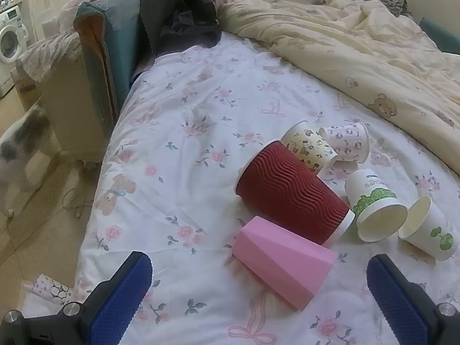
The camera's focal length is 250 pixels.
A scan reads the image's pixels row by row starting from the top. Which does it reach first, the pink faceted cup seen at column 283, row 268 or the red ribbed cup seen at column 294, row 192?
The red ribbed cup.

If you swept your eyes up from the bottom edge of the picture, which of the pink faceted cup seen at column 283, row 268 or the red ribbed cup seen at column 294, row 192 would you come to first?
The pink faceted cup.

